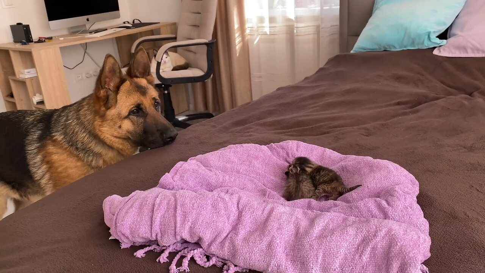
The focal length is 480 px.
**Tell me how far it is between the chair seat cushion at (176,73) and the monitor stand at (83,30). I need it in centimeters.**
81.7 centimeters

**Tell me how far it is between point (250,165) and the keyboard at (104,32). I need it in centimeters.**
185.2 centimeters

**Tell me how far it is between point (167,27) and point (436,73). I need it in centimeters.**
190.2 centimeters

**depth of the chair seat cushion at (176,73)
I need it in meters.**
2.905 meters

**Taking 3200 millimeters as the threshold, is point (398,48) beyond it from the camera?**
no

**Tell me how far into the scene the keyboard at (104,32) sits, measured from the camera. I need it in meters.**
3.031 meters

